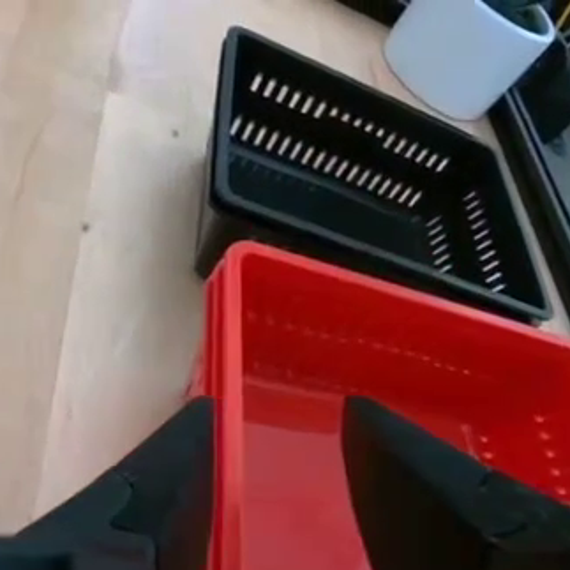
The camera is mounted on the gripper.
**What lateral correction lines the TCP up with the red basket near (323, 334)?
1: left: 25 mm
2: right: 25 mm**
2

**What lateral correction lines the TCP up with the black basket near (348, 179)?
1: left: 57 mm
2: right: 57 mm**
2

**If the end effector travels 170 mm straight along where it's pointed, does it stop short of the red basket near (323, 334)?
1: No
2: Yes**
1

